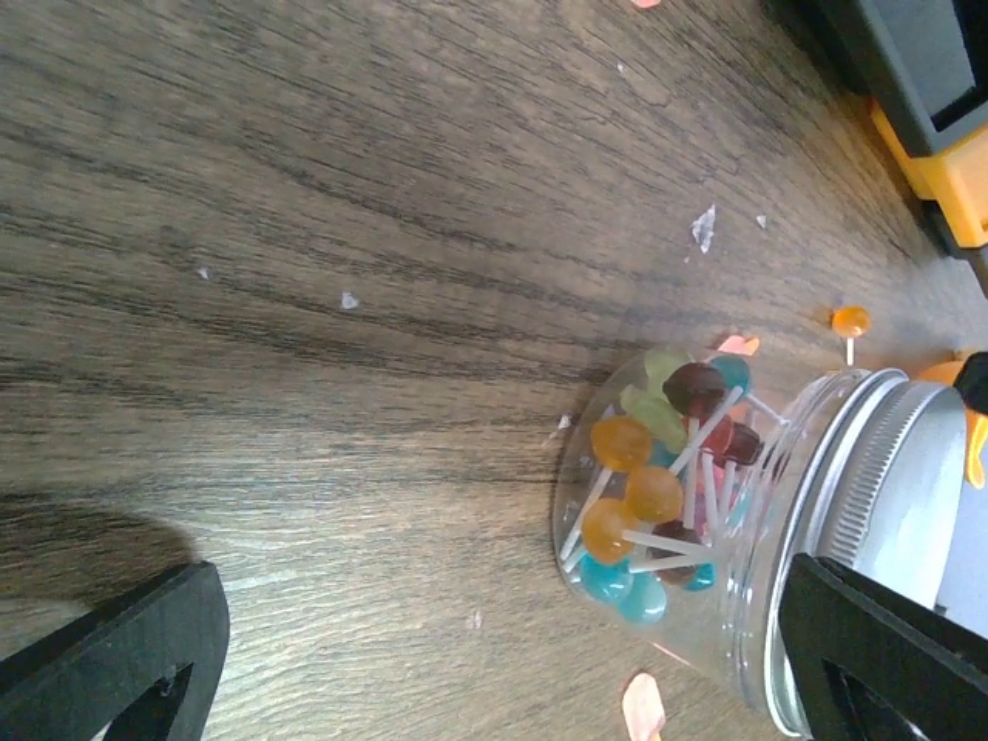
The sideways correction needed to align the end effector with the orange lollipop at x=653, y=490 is 33 millimeters to the right.
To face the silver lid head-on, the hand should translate 68 millimeters to the right and 5 millimeters up.
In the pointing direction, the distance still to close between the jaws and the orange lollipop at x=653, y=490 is 39 millimeters.
